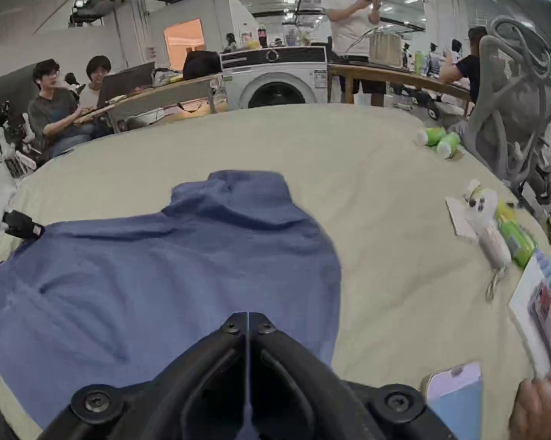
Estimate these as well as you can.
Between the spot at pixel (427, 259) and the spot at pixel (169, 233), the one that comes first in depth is the spot at pixel (427, 259).
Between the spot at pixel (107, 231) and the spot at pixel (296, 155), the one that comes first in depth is the spot at pixel (107, 231).
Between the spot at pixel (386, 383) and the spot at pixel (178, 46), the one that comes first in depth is the spot at pixel (386, 383).
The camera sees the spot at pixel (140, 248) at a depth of 23.5 centimetres.
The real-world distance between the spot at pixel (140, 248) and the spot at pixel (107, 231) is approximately 8.7 centimetres.
